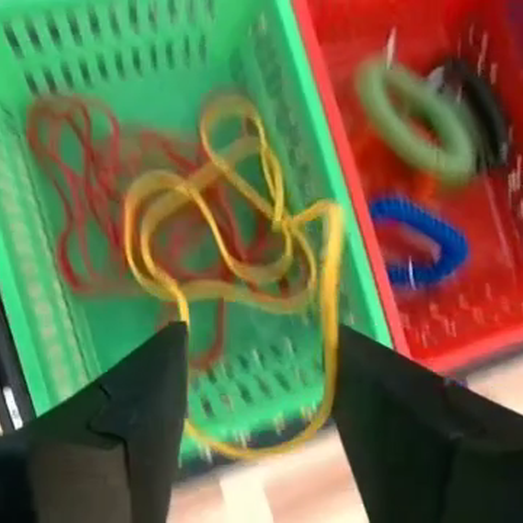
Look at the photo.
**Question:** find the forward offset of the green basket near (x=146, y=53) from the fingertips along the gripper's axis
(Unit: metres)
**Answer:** about 0.106 metres

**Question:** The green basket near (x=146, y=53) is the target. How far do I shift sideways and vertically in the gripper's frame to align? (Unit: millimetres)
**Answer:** left 38 millimetres, up 71 millimetres

